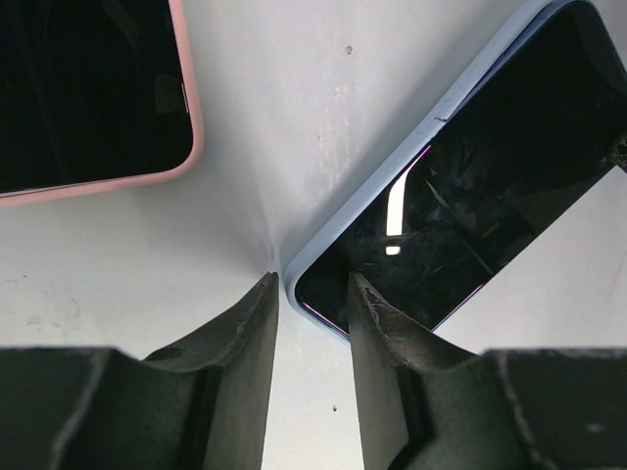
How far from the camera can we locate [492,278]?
18.8cm

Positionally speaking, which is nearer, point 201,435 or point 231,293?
point 201,435

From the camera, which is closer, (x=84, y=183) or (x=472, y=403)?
(x=472, y=403)

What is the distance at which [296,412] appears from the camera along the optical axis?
18.9 cm

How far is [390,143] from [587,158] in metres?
0.084

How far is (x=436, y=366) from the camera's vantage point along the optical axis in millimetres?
63

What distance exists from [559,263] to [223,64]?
186 millimetres

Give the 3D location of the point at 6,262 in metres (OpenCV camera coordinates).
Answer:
(-0.103, 0.008, 0.126)

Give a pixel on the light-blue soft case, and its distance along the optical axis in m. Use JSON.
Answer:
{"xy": [372, 185], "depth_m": 0.145}

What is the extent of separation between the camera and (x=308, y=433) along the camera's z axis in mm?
198

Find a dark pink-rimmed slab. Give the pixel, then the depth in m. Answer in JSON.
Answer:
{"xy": [89, 88], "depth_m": 0.103}

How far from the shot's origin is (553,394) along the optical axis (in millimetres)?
31

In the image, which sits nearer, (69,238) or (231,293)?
(69,238)

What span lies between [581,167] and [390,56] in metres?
0.094

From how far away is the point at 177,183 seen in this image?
130 mm

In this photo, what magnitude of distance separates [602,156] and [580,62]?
0.042 m

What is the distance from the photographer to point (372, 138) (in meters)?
0.142

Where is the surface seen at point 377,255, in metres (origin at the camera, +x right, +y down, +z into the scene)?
(0.024, 0.007, 0.151)

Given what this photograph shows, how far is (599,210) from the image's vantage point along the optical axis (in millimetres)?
189
